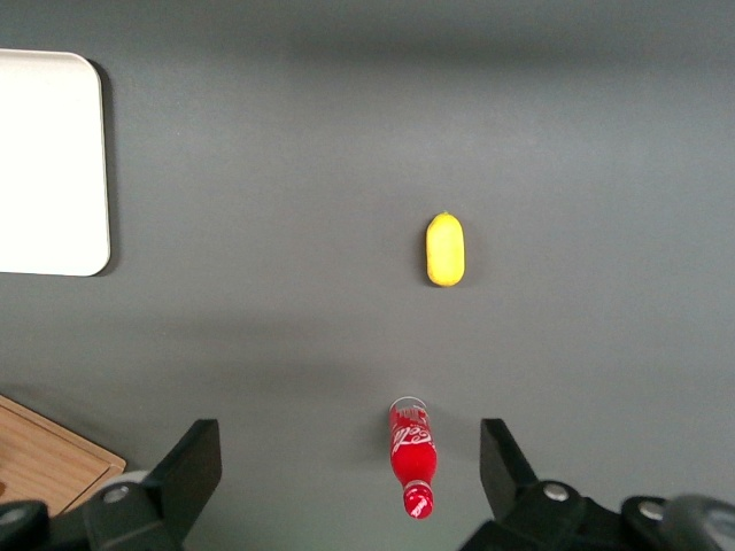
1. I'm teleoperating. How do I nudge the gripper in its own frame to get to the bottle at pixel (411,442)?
Shift 51 mm to the right, 174 mm down and 317 mm forward.
